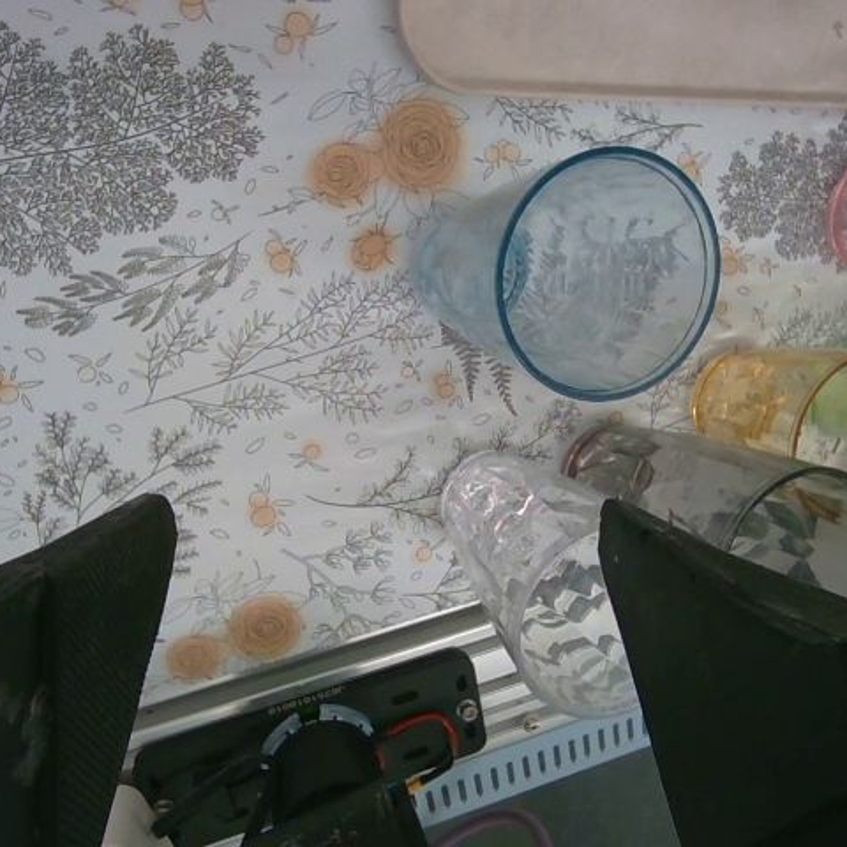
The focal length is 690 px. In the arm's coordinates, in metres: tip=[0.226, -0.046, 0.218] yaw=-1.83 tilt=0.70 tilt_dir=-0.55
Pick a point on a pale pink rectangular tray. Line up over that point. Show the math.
Pale pink rectangular tray: at (747, 52)
Spot straight below the gripper: (291, 379)
Offset right in the image ≈ 0.247 m
Offset up in the image ≈ 0.167 m
Image right, in the arm's axes = (cos(yaw), sin(yaw)) = (cos(-1.83), sin(-1.83)) = (-0.256, -0.967)
Image up, in the arm's axes = (-sin(yaw), cos(yaw)) = (0.967, -0.256)
Move = offset right · image right + offset up · image up = 0.247 · (-0.256, -0.967) + 0.167 · (0.967, -0.256) = (0.098, -0.282) m
Target = tip + move = (0.226, -0.046) + (0.098, -0.282) = (0.324, -0.328) m
Distance to move = √(0.098² + (-0.282)²) = 0.299 m
Lined up before moving (within 0.02 m)? 0.299 ≥ 0.02, so no
